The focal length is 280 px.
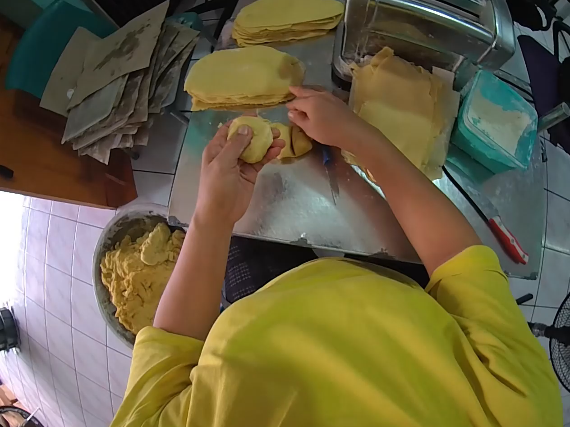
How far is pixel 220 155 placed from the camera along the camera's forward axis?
0.285 meters

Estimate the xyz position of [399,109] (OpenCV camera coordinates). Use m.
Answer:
(0.164, -0.155, 0.360)

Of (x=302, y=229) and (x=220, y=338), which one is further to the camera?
(x=302, y=229)

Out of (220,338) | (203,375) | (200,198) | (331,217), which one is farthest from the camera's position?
(331,217)

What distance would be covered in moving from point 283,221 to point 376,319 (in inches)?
9.54

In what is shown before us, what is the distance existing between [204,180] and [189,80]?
26.1 centimetres

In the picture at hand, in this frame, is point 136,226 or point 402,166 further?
point 136,226

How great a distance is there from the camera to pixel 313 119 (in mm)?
345

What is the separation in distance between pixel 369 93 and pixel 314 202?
187mm

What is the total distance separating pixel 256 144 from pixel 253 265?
278 millimetres

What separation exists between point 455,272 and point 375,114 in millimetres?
246

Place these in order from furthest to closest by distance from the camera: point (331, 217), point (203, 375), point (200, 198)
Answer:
point (331, 217) → point (200, 198) → point (203, 375)

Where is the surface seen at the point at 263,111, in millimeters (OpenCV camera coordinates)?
(-37, -174, 451)

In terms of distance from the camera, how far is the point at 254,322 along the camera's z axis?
227 mm

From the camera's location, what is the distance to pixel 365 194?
0.415 metres

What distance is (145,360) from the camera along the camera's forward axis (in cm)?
24.6

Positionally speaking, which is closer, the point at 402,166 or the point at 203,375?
the point at 203,375

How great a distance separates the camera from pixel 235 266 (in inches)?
20.60

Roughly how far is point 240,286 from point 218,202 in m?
0.265

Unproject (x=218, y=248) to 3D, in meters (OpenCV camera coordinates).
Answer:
(-0.077, 0.040, 0.314)

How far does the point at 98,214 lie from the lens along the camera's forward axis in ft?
3.763

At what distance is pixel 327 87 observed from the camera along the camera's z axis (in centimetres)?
45.3

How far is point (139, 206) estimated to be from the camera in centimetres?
66.7
